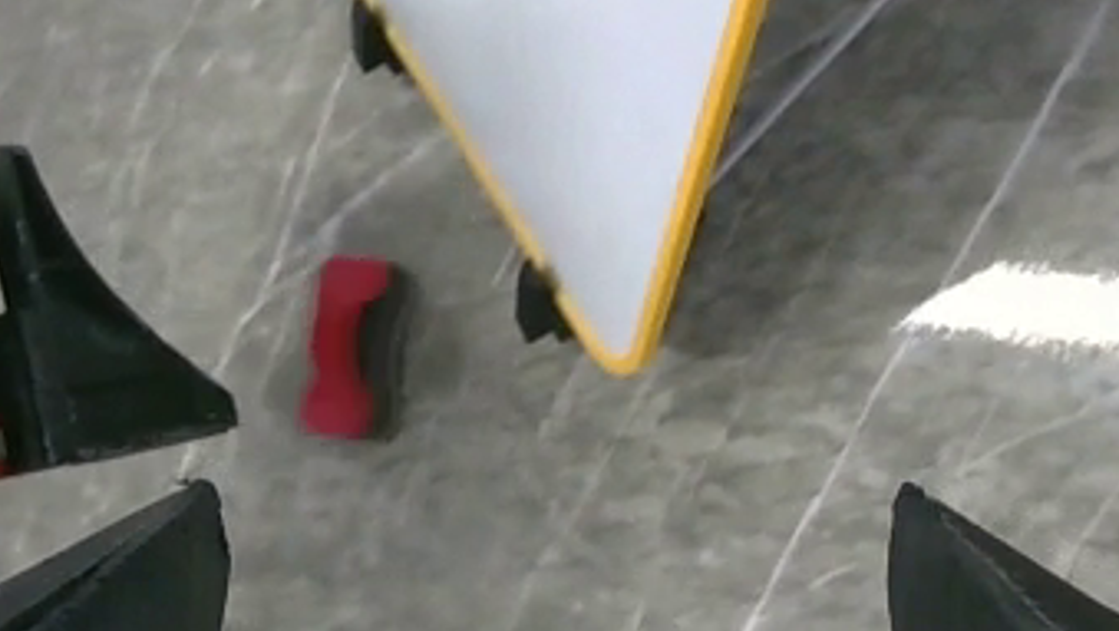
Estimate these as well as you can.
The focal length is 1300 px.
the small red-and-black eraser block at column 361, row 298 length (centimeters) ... 6.9
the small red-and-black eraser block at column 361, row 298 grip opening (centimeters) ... 3.6
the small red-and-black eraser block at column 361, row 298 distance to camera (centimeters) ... 50.3
